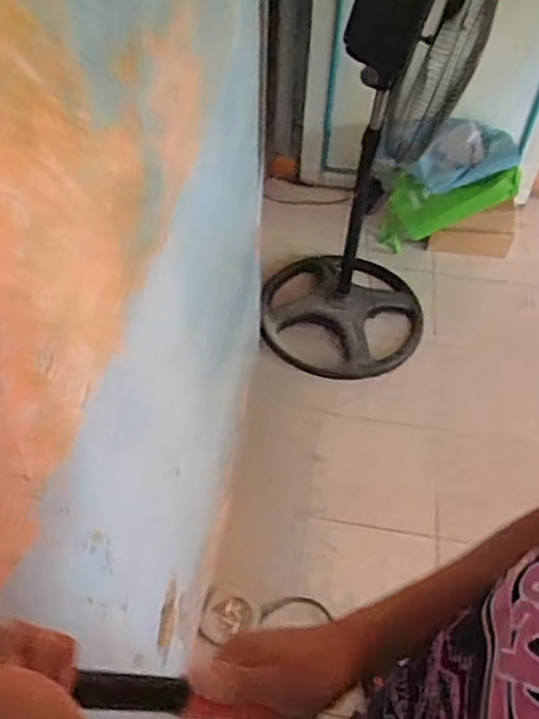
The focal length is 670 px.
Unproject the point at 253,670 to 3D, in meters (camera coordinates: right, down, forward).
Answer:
(-0.010, 0.188, 0.413)

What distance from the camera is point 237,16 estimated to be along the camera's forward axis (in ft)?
3.234

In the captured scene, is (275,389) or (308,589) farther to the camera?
(275,389)

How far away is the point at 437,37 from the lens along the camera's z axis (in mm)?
1551

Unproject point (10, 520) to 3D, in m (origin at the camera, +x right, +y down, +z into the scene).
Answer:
(-0.182, 0.113, 0.475)

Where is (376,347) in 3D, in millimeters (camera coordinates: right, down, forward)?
(323, -37, 2031)

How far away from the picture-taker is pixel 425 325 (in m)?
2.082

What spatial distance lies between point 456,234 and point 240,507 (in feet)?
4.055

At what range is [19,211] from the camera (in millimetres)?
413

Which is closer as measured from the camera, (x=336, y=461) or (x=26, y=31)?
(x=26, y=31)

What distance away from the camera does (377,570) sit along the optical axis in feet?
5.102

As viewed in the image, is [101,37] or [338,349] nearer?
[101,37]

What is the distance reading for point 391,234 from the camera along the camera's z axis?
7.435ft

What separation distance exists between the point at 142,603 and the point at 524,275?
5.092 ft

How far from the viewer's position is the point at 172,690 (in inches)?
15.26

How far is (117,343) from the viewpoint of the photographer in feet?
2.109

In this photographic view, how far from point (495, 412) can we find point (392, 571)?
0.583 metres

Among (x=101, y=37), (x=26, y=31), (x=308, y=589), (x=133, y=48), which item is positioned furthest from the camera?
(x=308, y=589)

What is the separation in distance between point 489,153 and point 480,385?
83.1cm

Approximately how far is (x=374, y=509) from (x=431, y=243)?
3.321 ft

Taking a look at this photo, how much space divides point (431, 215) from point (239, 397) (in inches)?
36.90

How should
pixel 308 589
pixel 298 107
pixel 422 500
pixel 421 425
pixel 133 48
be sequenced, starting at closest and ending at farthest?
1. pixel 133 48
2. pixel 308 589
3. pixel 422 500
4. pixel 421 425
5. pixel 298 107

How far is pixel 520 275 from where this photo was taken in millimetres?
2179
